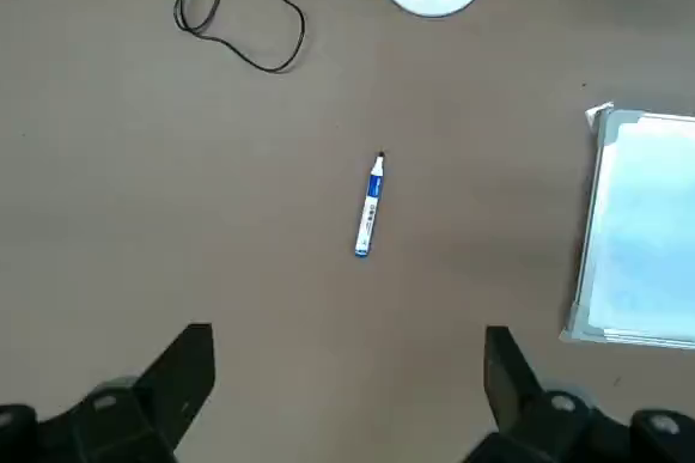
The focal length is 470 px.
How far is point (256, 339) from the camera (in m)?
0.619
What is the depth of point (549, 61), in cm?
57.1
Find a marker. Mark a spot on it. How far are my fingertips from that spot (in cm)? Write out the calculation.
Where the fingertips would meet: pixel (351, 333), depth ~ 15.6 cm
Marker: pixel (369, 205), depth ~ 58.6 cm
Ahead = object depth - fingertip depth = 58.6 - 15.6 = 43.0 cm
Right of the fingertips ~ -0.1 cm
Down from the fingertips ~ -2.2 cm
Distance = sqrt(ahead**2 + right**2 + down**2) = sqrt(43.0**2 + (-0.1)**2 + (-2.2)**2) = 43.1 cm
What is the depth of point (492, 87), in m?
0.577
